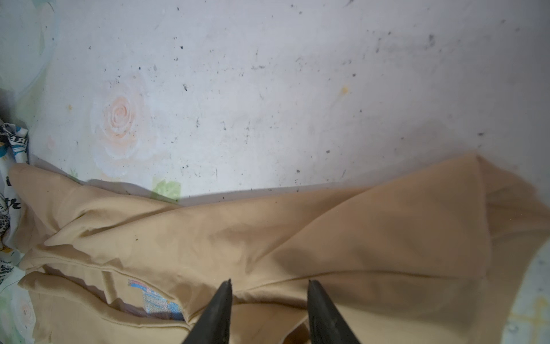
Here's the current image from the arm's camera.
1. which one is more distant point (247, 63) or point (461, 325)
It's point (247, 63).
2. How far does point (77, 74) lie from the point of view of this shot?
About 21.3 cm from the camera.
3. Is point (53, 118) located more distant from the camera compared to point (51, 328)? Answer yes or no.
No
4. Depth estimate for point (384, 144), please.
Around 11.4 cm.
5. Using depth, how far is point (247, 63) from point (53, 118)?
Looks like 26.7 cm.
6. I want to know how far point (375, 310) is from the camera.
Somewhere near 10.2 cm.
